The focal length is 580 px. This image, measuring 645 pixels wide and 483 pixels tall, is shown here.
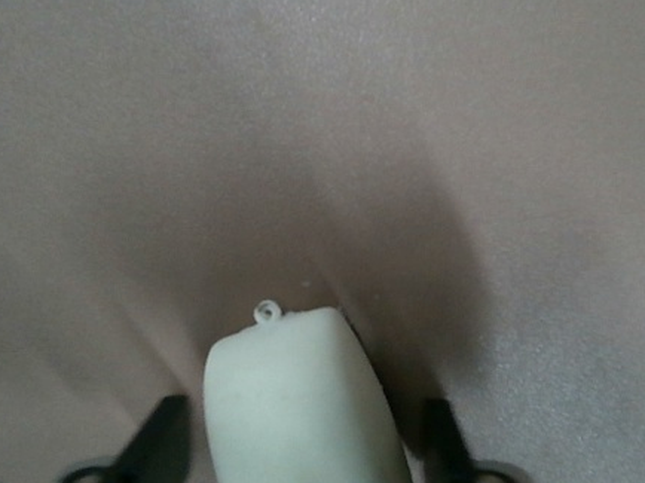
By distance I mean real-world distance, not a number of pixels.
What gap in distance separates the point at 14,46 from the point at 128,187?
0.04 meters

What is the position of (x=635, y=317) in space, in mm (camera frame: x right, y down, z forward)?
(80, 19, 145)

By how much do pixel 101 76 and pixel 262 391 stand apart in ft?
0.27

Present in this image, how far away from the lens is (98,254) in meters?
0.15

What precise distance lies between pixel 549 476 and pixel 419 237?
7.7cm

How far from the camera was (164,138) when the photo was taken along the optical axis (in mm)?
139

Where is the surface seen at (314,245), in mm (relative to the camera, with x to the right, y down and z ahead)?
(-2, 1, 143)

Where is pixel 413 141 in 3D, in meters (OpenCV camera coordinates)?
(0.022, -0.024, 0.137)

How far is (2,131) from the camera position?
0.458 feet

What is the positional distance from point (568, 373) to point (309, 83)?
3.91 inches

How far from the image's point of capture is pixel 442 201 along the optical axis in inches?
5.50

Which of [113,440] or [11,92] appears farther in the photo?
[113,440]

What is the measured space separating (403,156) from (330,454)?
0.07 m

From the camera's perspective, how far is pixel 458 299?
0.476ft

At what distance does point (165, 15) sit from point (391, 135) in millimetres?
59

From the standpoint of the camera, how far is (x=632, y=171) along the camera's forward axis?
13.6cm

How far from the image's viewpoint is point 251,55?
133mm

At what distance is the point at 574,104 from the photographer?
0.437 feet

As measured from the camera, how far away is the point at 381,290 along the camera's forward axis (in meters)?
0.14

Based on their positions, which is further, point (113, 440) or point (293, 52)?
point (113, 440)
